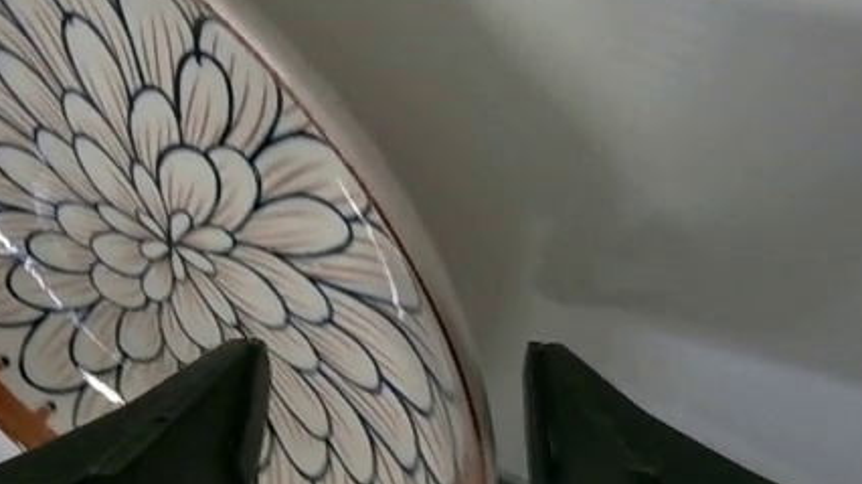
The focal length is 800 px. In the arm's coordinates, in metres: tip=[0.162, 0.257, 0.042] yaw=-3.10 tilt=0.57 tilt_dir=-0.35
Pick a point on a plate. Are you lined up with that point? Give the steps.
Plate: pixel (146, 183)
Where the gripper would land: (430, 317)
Offset right in the image ≈ -0.081 m
Offset up in the image ≈ 0.003 m
Image right, in the arm's axes = (cos(yaw), sin(yaw)) = (cos(-3.10), sin(-3.10)) = (-0.999, -0.042)
Image up, in the arm's axes = (-sin(yaw), cos(yaw)) = (0.042, -0.999)
Move = offset right × image right + offset up × image up = -0.081 × (-0.999, -0.042) + 0.003 × (0.042, -0.999) = (0.081, 0.000) m
Goal = tip + move = (0.162, 0.257) + (0.081, 0.000) = (0.243, 0.257) m
Length of the move = √(0.081² + 0.000²) = 0.081 m
Lined up (within 0.02 m)? 0.081 ≥ 0.02, so no
